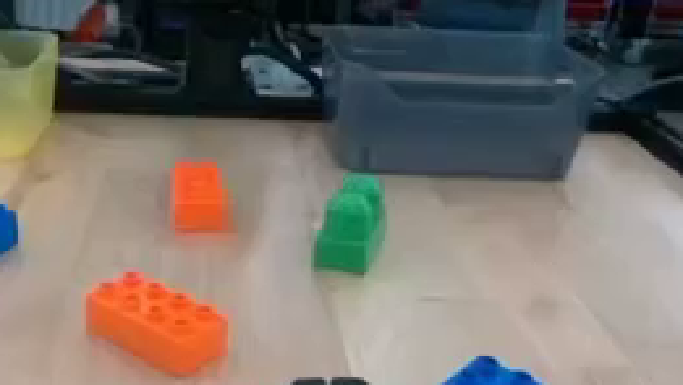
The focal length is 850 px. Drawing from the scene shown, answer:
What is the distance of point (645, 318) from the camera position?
46.0cm

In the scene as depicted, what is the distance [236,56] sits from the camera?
0.704 metres

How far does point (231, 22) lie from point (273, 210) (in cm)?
21.5

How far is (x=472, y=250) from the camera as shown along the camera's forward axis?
519mm

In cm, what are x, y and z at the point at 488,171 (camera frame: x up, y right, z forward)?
(1.4, 10.3, 63.1)

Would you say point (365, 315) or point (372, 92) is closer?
point (365, 315)

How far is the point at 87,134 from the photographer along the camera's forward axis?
0.644m

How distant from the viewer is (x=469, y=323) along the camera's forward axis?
0.437 metres

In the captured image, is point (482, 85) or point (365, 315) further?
point (482, 85)

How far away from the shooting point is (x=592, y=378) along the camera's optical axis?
40.0 centimetres

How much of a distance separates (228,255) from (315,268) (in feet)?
0.163

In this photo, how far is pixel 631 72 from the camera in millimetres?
4008

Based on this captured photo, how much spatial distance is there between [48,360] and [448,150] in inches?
13.52

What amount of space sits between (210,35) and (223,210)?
24.1 centimetres

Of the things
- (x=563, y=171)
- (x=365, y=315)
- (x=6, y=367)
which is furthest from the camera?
(x=563, y=171)

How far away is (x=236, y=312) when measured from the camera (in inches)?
16.55

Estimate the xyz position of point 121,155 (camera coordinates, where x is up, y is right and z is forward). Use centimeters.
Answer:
(2.7, -16.2, 60.9)

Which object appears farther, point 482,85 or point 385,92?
point 482,85

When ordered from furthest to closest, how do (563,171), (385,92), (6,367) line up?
(563,171)
(385,92)
(6,367)

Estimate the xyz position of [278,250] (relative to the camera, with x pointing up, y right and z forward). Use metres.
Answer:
(-0.034, -0.038, 0.492)

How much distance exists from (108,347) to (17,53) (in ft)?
1.234

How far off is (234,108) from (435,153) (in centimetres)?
19.2

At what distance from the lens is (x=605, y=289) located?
0.489 metres
